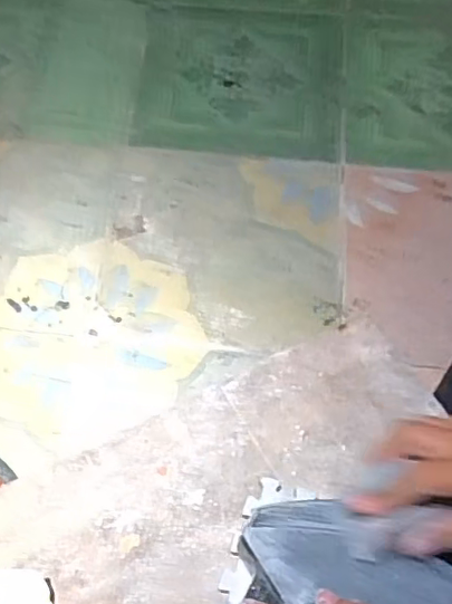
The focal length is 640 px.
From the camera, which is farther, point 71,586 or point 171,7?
point 171,7

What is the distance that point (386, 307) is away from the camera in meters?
1.097

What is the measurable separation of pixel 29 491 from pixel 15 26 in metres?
1.197

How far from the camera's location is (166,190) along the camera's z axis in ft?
3.923

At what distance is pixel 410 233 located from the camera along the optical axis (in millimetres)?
1171

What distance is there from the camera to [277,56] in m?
1.398

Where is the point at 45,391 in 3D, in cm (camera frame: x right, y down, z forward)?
(-28.3, 14.1, 96.5)

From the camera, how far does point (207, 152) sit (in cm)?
125.0

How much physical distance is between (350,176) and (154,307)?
0.435 meters

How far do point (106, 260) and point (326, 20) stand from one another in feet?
2.342

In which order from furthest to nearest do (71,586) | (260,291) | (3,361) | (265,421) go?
(260,291) > (3,361) > (265,421) > (71,586)

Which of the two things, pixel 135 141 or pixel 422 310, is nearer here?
pixel 422 310

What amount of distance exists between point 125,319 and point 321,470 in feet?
1.976

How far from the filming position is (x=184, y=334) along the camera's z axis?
41.13 inches

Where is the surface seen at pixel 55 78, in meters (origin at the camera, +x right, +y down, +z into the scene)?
(-0.340, -0.416, 1.338)

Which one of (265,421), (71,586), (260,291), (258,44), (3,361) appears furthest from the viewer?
(258,44)

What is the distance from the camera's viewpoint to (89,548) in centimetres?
45.7

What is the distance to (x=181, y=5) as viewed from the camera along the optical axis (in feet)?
4.777

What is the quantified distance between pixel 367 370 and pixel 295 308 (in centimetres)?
51.9

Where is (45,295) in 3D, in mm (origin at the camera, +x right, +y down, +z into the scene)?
(-304, -5, 1065)

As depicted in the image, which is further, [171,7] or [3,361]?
[171,7]

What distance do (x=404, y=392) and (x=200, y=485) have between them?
0.629ft

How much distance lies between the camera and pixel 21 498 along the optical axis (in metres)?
0.474
